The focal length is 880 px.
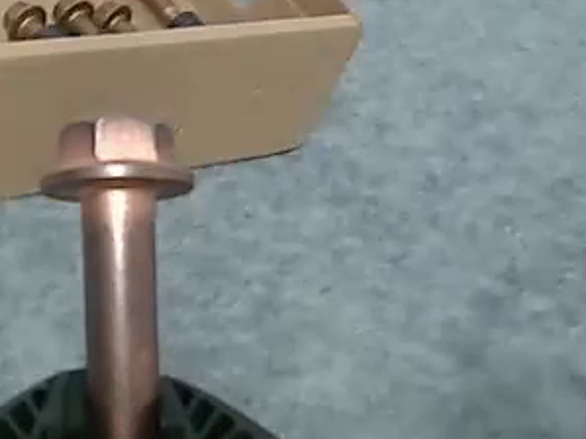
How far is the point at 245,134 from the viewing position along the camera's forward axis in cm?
35.9

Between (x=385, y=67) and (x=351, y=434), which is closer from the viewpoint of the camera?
(x=351, y=434)

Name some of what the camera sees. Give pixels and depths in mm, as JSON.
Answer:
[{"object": "glossy coppery metal bolt", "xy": [118, 367], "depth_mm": 111}]

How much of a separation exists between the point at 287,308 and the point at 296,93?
0.088 m

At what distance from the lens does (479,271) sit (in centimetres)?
37.4

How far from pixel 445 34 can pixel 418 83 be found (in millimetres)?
56

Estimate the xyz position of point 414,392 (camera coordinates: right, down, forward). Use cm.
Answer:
(4.2, 6.1, 31.8)

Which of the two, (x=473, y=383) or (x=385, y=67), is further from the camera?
(x=385, y=67)

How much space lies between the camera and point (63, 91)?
0.945 ft

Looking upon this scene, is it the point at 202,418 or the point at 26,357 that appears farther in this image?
the point at 26,357

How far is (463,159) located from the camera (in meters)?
0.425

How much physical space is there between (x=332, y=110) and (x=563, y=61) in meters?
0.168

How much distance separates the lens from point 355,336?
1.073ft

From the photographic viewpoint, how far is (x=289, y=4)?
385 millimetres

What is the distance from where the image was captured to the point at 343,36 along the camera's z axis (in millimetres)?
343

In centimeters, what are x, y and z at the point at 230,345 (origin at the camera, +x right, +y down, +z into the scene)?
(-2.1, 4.4, 30.4)

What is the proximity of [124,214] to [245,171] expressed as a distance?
260mm

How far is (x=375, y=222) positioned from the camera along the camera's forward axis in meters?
0.374
